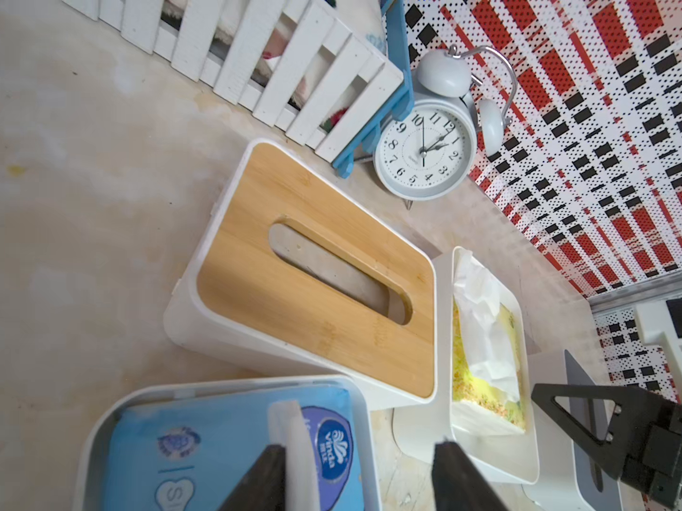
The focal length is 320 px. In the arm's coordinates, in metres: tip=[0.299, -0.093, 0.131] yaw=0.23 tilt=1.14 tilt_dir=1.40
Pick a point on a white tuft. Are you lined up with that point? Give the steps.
White tuft: at (293, 443)
Going straight down, the gripper lands at: (216, 471)
Offset right in the image ≈ -0.020 m, ignoring height (the point only appears right of the landing spot because of the viewpoint)
Offset up in the image ≈ 0.004 m
Image right, in the arm's axes = (cos(yaw), sin(yaw)) = (cos(0.23), sin(0.23)) = (0.974, 0.228)
Image up, in the arm's axes = (-sin(yaw), cos(yaw)) = (-0.228, 0.974)
Move = offset right × image right + offset up × image up = -0.020 × (0.974, 0.228) + 0.004 × (-0.228, 0.974) = (-0.020, -0.001) m
Goal = tip + move = (0.299, -0.093) + (-0.020, -0.001) = (0.279, -0.094) m
Distance to move = √((-0.020)² + (-0.001)²) = 0.02002 m
Lined up (within 0.02 m)? 0.02002 ≥ 0.02, so no
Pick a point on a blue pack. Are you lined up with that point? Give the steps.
Blue pack: at (213, 473)
Going straight down, the gripper lands at: (216, 471)
Offset right in the image ≈ -0.022 m
Offset up in the image ≈ -0.002 m
Image right, in the arm's axes = (cos(yaw), sin(yaw)) = (cos(0.23), sin(0.23)) = (0.974, 0.228)
Image up, in the arm's axes = (-sin(yaw), cos(yaw)) = (-0.228, 0.974)
Move = offset right × image right + offset up × image up = -0.022 × (0.974, 0.228) + (-0.002) × (-0.228, 0.974) = (-0.021, -0.007) m
Goal = tip + move = (0.299, -0.093) + (-0.021, -0.007) = (0.278, -0.100) m
Distance to move = √((-0.021)² + (-0.007)²) = 0.022 m
Lined up (within 0.02 m)? 0.022 ≥ 0.02, so no
